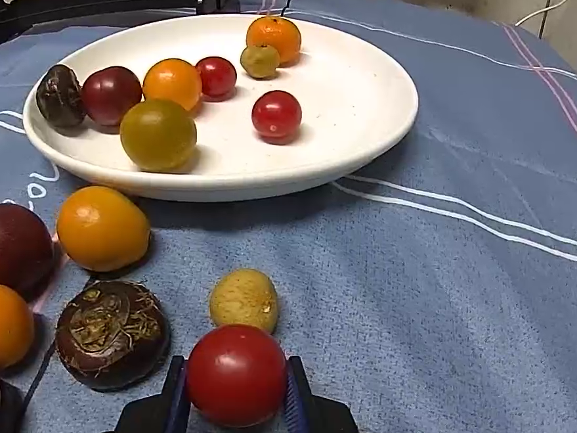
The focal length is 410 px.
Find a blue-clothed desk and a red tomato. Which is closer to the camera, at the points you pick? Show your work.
Blue-clothed desk: pixel (465, 292), depth ≈ 16.2 cm
Red tomato: pixel (237, 375), depth ≈ 10.6 cm
Compare the depths: 10.6 < 16.2
Closer: red tomato
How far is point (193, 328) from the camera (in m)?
0.157
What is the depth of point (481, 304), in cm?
15.7
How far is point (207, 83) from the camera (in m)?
0.250
